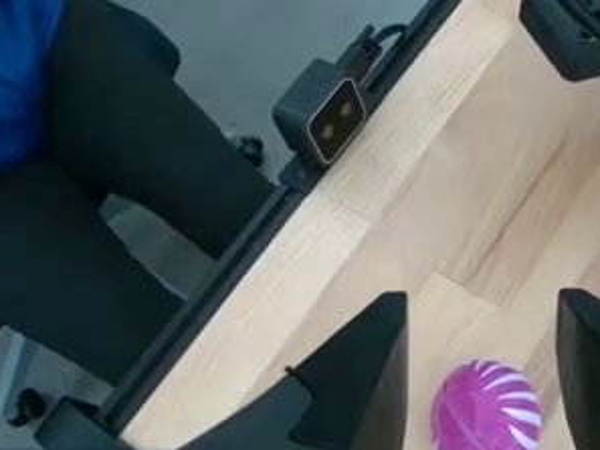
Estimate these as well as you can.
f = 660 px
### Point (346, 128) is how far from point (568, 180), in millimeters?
About 136mm.

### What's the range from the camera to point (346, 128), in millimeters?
About 392mm.

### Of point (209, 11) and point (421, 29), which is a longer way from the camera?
Point (209, 11).

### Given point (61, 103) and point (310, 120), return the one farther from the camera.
Point (61, 103).

